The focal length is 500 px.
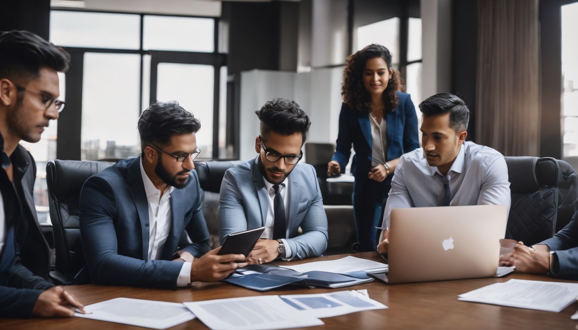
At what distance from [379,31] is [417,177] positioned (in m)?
4.49

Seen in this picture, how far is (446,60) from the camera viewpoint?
515cm

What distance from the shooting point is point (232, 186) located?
2080mm

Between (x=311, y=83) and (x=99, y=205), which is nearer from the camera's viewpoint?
(x=99, y=205)

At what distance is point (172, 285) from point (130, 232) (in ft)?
1.32

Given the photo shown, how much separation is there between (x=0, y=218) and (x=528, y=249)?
1.63 meters

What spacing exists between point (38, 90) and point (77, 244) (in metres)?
1.01

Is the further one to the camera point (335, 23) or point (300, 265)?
point (335, 23)

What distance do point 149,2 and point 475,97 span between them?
5.23 meters

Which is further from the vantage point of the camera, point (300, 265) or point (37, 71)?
point (300, 265)

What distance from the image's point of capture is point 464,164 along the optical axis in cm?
221

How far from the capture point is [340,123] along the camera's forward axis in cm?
297

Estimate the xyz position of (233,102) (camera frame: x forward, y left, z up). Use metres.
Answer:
(8.02, 0.89, 1.01)

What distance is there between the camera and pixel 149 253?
1.90m

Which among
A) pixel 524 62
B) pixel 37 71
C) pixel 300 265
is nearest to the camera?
pixel 37 71

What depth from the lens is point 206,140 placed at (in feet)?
27.0

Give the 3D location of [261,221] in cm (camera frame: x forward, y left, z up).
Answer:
(206, 12, -23)

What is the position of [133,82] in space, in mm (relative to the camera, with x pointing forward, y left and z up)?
(7988, 2507, 1328)

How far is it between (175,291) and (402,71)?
4940mm

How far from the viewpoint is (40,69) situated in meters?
1.44

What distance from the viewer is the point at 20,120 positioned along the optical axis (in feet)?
4.60

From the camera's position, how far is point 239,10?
777 centimetres

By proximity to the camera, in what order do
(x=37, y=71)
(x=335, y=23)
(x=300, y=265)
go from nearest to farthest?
(x=37, y=71)
(x=300, y=265)
(x=335, y=23)
